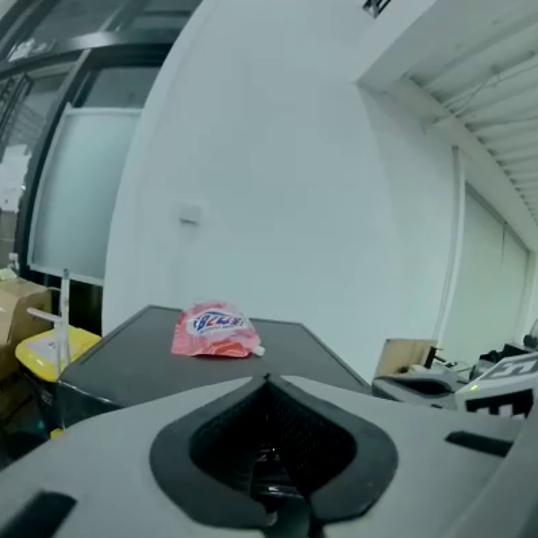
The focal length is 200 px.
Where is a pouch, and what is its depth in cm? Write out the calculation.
Pixel: (216, 329)
Endpoints: (174, 328), (256, 330)
Size in pixels = sqrt((256 - 174)^2 + (330 - 328)^2) = 82 px
True size: about 21.4 cm
Distance from the camera = focal length * true size / size in pixels = 200 * 21.4 / 82 = 52.2 cm
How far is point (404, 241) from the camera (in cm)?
117.3
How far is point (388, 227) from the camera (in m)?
1.133
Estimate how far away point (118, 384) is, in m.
0.265
